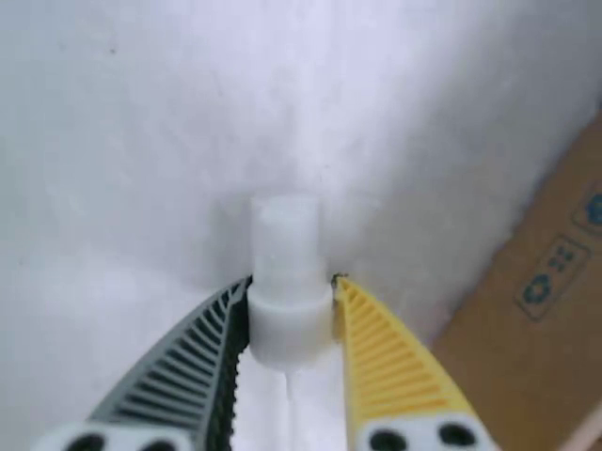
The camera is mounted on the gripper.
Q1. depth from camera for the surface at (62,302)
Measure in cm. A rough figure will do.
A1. ~14 cm

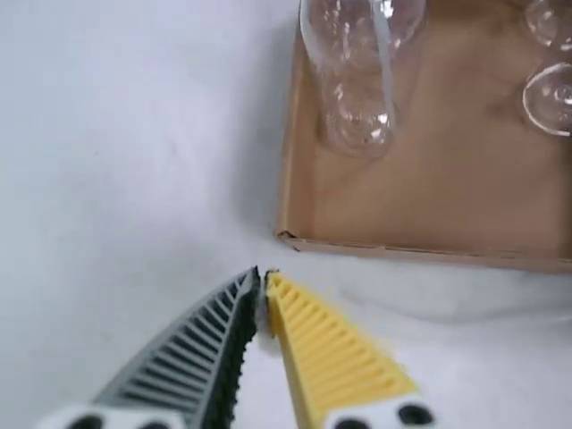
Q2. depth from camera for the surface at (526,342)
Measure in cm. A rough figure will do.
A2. ~17 cm

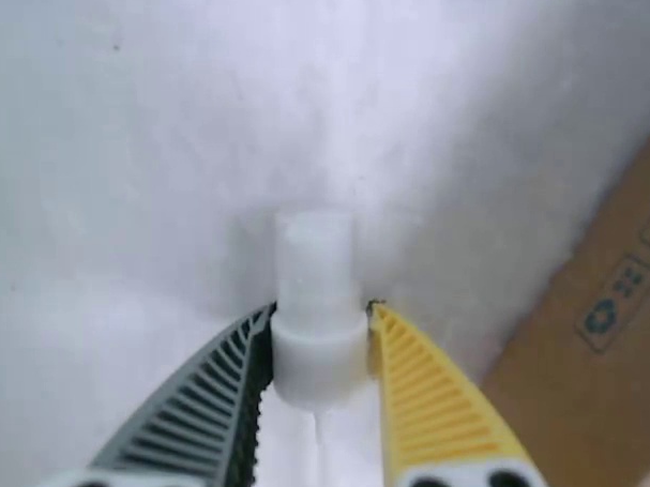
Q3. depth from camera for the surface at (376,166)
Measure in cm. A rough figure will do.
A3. ~13 cm

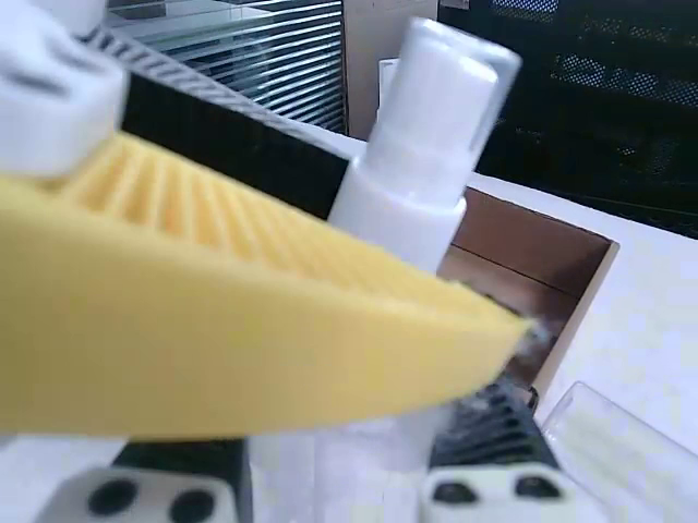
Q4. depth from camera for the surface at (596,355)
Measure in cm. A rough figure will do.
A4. ~30 cm

